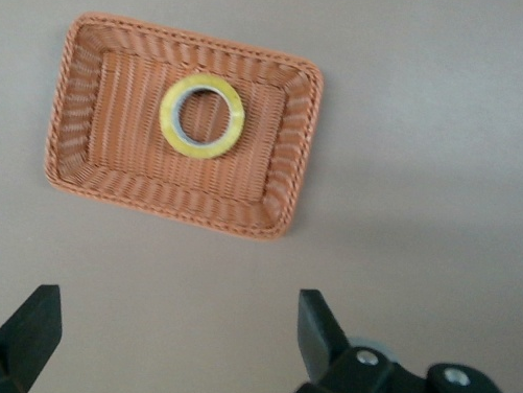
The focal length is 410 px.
With a single light equally far from each, which of the brown basket seen at 111,154 or the tape seen at 196,83 would shade a bigger patch of the surface behind it?
Options: the brown basket | the tape
the brown basket
Were the brown basket seen at 111,154 exchanged with an item placed at the very middle of the picture, in which direction, right or left, would the brown basket seen at 111,154 be carried?
Options: right | left
right
If a claw at its widest opening fit the brown basket seen at 111,154 with no room to spare, could it pick up the tape seen at 196,83?
Options: yes | no
yes
